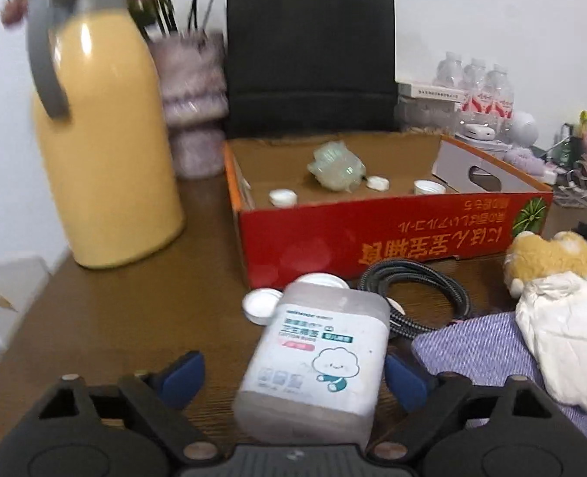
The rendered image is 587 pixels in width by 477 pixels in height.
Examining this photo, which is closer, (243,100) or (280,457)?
(280,457)

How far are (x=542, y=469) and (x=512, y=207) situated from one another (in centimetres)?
27.9

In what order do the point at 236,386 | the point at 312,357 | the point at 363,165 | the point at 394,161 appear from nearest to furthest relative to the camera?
the point at 312,357
the point at 236,386
the point at 363,165
the point at 394,161

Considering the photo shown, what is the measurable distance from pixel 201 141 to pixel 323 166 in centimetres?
20.8

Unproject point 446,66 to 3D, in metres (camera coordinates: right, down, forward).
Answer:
(0.297, -0.353, 0.525)

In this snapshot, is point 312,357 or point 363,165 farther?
point 363,165

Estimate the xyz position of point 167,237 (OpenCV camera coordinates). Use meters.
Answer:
(-0.131, -0.003, 0.319)

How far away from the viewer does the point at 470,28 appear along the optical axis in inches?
19.00

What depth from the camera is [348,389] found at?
0.123 m

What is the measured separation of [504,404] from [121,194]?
30.8 centimetres

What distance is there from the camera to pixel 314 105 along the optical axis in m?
0.463

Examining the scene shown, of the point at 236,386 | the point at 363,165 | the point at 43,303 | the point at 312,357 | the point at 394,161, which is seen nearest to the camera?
the point at 312,357

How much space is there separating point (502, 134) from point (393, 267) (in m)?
0.548

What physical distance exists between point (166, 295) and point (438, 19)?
0.660 metres

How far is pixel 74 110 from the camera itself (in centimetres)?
21.0

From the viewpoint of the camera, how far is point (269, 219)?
0.216 metres

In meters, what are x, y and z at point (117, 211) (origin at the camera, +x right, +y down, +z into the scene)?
(-0.164, -0.029, 0.269)

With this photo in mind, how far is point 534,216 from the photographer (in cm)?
26.6

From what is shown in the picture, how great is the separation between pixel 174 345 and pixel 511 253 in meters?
0.264

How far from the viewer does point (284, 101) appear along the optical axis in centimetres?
45.8

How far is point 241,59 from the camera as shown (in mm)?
422

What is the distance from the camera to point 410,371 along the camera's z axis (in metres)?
0.108

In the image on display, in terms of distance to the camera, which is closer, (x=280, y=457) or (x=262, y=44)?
(x=280, y=457)
